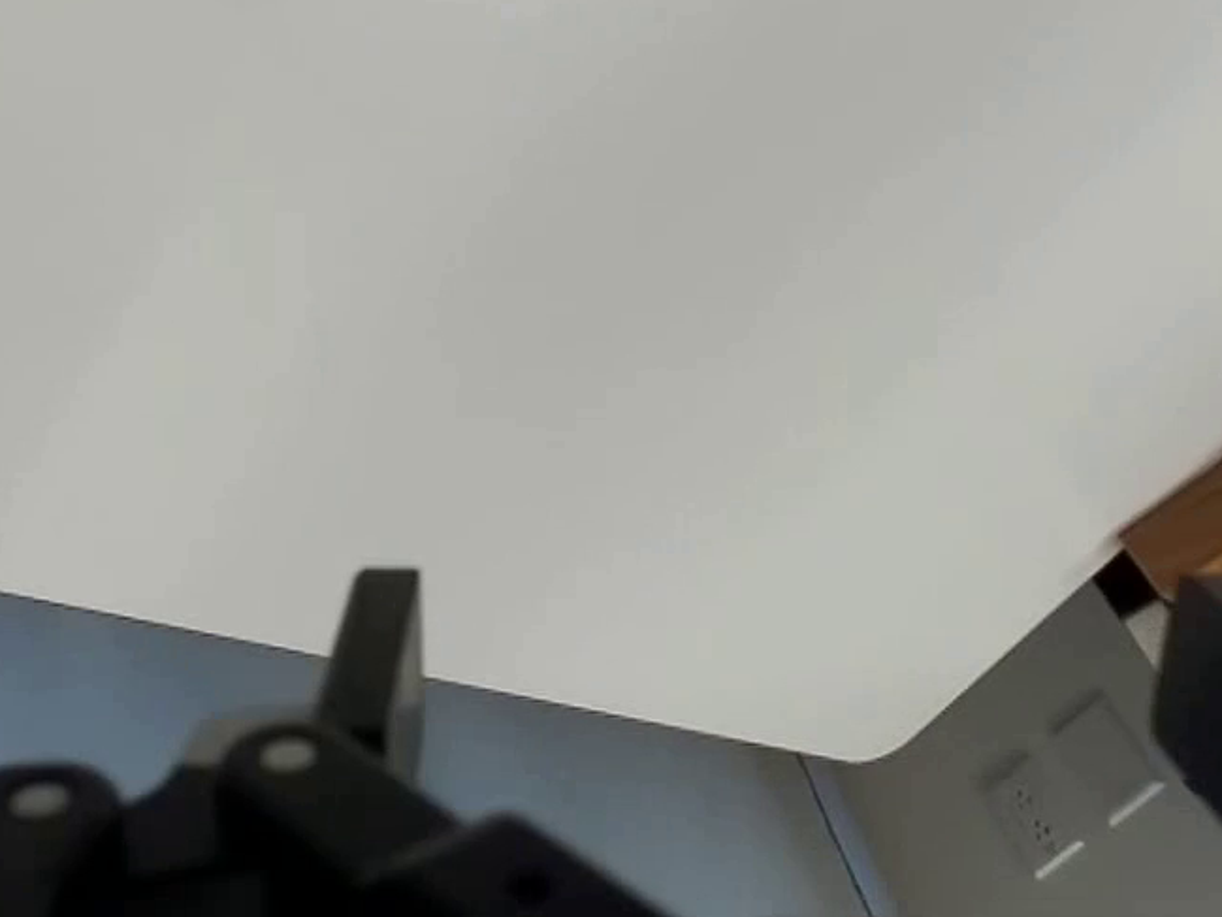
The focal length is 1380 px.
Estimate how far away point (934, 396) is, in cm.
40.8
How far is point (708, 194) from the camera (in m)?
0.34
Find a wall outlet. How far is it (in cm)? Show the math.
Location: (1021, 804)
Edge pixels: (1004, 760), (1056, 867)
Size in the image = sqrt((1056 - 1004)**2 + (867 - 760)**2) = 119 px
Real size ~ 10.1 cm
Distance from the camera = focal length * real size / size in the image = 1380 * 10.1 / 119 = 117.1 cm
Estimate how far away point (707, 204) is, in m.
0.34
